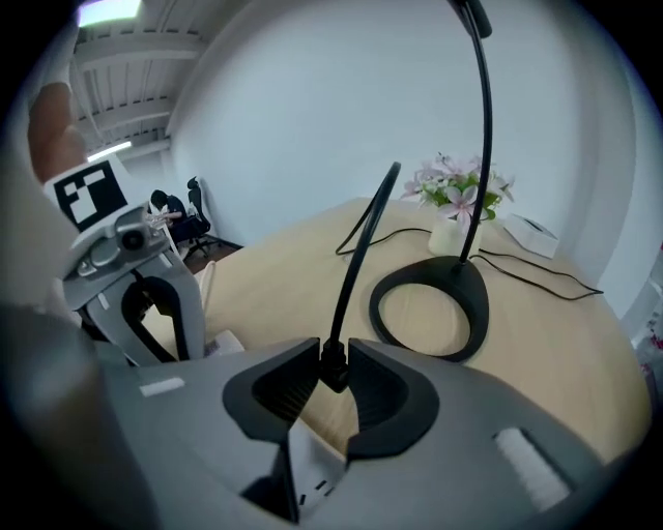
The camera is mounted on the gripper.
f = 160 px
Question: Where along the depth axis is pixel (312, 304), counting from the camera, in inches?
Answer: Approximately 8 in.

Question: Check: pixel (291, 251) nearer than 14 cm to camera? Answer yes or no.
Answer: No.

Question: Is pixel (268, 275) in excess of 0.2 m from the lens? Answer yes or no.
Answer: Yes.

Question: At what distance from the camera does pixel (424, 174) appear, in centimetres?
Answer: Approximately 22 cm.

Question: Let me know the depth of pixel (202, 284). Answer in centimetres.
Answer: Approximately 24 cm.

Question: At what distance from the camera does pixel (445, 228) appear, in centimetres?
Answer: Approximately 23 cm.

